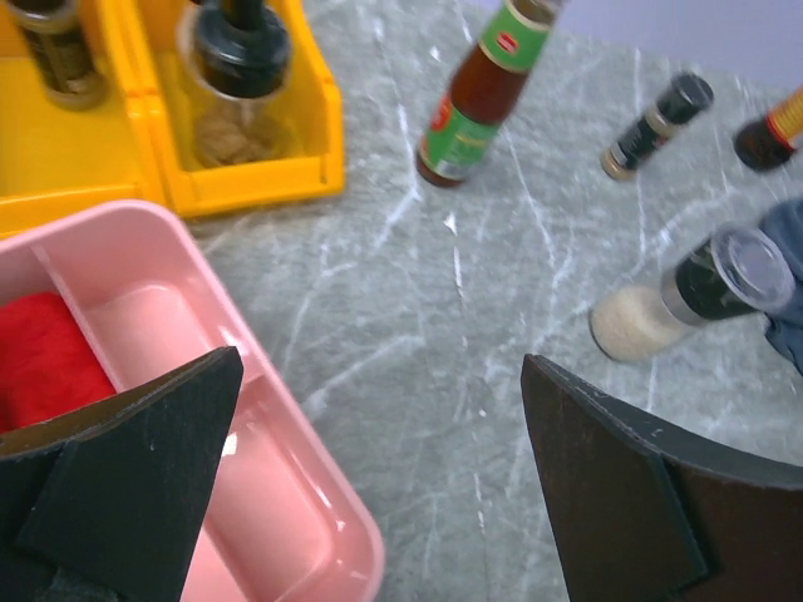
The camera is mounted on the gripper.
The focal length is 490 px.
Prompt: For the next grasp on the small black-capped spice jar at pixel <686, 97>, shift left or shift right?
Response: right

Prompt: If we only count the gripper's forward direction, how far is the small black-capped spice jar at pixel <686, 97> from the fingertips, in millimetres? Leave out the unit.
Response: 316

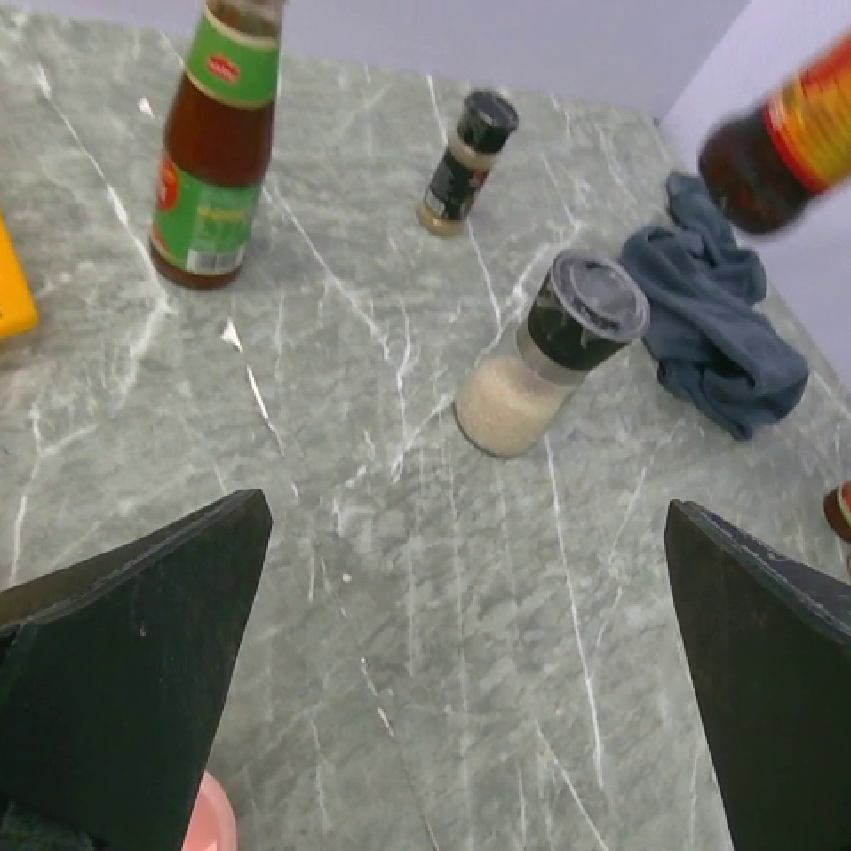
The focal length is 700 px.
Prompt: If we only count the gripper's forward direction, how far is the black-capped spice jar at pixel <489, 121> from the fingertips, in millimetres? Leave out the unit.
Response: 378

